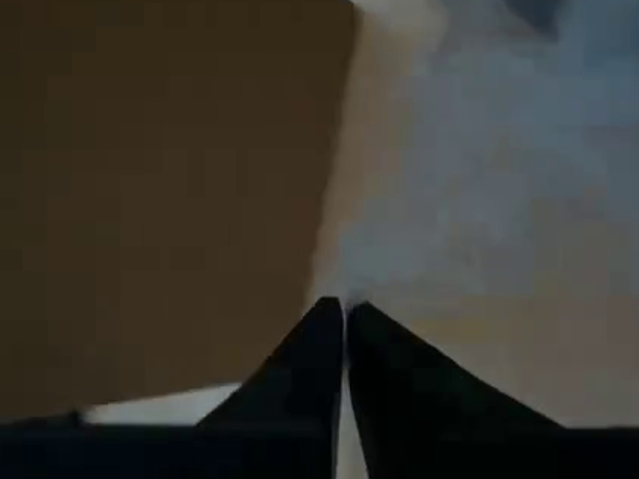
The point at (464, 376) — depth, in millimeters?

Roughly 71 mm

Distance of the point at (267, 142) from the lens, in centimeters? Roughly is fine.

Roughly 28 cm

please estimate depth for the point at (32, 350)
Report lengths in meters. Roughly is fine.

Roughly 0.20 m

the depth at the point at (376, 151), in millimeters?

Roughly 311 mm

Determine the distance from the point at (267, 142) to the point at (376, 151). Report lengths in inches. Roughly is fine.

Roughly 3 in

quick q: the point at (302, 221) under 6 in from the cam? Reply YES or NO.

NO

